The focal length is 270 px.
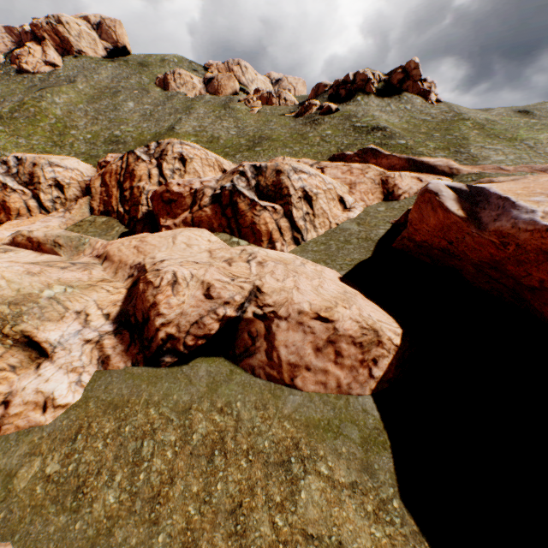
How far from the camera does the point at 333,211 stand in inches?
1031

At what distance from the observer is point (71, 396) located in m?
12.9

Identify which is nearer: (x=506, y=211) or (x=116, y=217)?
(x=506, y=211)

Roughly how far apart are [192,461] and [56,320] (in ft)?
33.6

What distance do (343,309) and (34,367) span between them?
15485 mm

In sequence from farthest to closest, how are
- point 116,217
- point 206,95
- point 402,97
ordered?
1. point 206,95
2. point 402,97
3. point 116,217

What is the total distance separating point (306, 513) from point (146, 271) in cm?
1385

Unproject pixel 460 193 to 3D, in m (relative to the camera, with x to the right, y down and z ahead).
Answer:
(10.66, -4.58, 15.68)

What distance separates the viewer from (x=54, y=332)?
14000mm

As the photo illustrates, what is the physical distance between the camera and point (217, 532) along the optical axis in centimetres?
885

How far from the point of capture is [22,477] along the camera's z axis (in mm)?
10562

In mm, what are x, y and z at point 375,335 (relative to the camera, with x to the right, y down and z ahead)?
(4721, 2849, 12750)

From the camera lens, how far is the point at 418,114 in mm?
54344

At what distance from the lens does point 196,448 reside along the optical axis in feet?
35.9

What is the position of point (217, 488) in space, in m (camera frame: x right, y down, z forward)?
(-2.01, 7.69, 9.82)

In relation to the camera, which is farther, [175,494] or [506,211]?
[506,211]

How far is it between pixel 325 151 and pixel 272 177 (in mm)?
25662

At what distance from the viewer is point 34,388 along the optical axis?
41.6 feet

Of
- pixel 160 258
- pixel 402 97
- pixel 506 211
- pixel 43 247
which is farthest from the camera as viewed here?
pixel 402 97

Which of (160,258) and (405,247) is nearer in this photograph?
(160,258)

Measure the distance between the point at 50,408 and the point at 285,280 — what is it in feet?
41.0

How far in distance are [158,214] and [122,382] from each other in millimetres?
17272

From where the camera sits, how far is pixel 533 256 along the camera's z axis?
11695 mm
